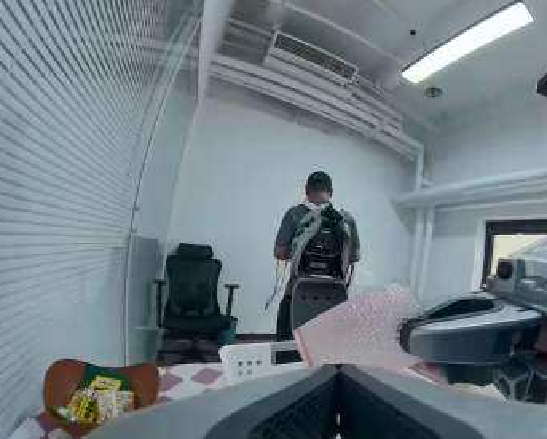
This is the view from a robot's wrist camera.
Okay, how far behind the long white ceiling lamp seen at (476,40) does the spot at pixel (198,190) sit? ~1.40 m
Quick one: depth of the spot at pixel (447,308)? ~0.14 m
Guess how far the spot at pixel (279,58) is from the lens. ~2.26 m
Find the real distance, not the image one, between the long white ceiling lamp seen at (476,40) and the spot at pixel (198,190). ~2.81 m
Along the viewing direction, how far away is the spot at pixel (528,55)? ~1.35 m
